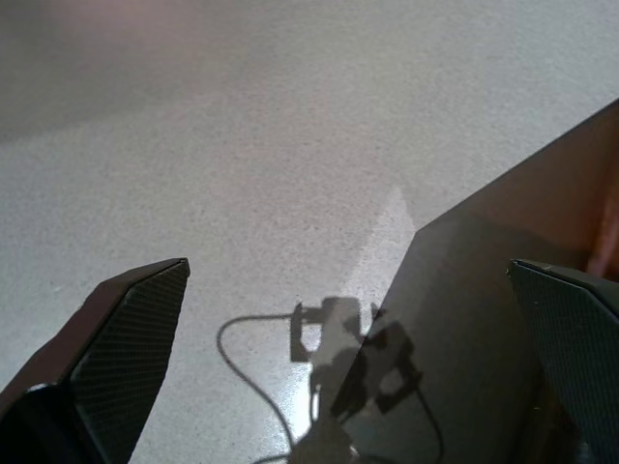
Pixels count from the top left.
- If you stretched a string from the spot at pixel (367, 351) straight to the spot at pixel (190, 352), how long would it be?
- Approximately 24.6 cm
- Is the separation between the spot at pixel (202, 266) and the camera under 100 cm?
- Yes
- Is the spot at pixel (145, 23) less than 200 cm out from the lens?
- Yes
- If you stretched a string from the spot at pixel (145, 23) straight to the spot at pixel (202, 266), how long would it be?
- Approximately 52.8 cm
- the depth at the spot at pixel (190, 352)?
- Approximately 53.1 cm
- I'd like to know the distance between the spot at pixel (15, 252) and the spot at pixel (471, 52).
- Approximately 83.6 cm
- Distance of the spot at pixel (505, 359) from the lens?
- Approximately 19.9 cm
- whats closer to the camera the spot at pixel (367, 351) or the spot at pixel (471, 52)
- The spot at pixel (367, 351)
